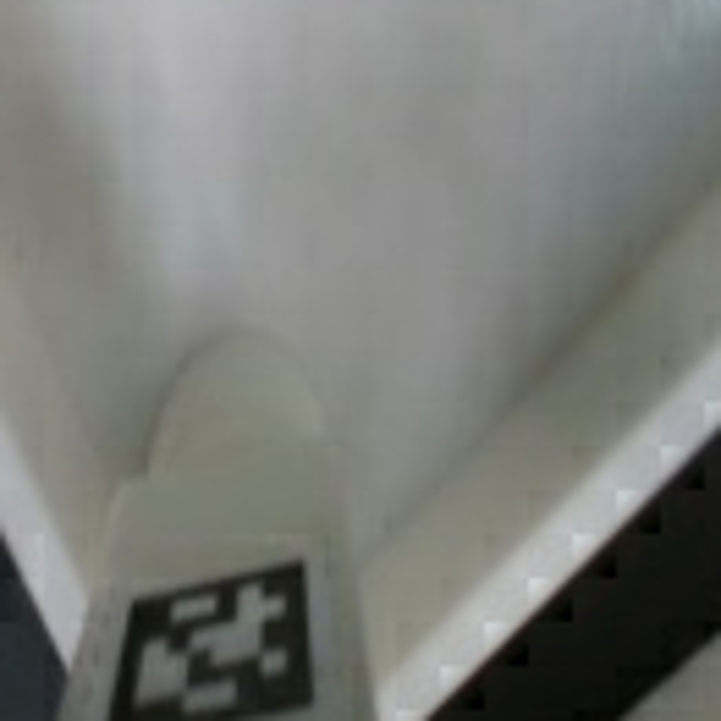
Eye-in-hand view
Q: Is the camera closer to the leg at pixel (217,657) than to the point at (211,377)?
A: yes
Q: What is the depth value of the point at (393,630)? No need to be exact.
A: The depth is 139 millimetres.
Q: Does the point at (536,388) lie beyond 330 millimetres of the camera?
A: no
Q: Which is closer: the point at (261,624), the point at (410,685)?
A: The point at (261,624) is in front.
